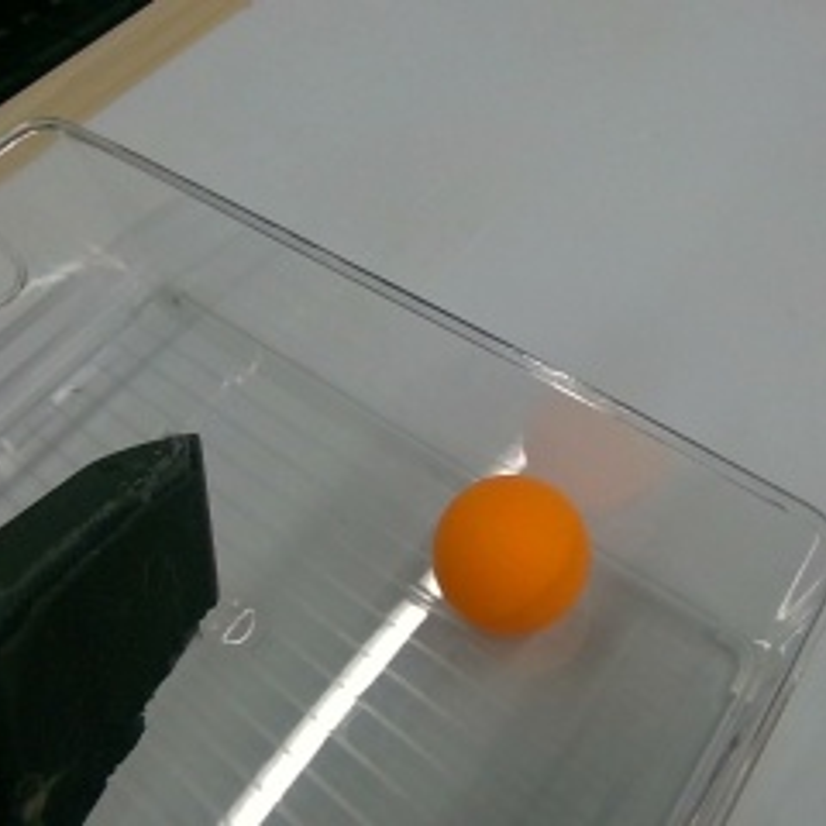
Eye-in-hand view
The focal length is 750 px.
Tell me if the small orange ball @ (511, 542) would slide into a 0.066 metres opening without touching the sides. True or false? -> true
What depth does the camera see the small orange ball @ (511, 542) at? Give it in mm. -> 183
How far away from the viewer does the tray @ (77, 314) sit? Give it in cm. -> 30.0
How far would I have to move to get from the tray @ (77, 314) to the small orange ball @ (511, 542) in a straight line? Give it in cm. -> 22.2
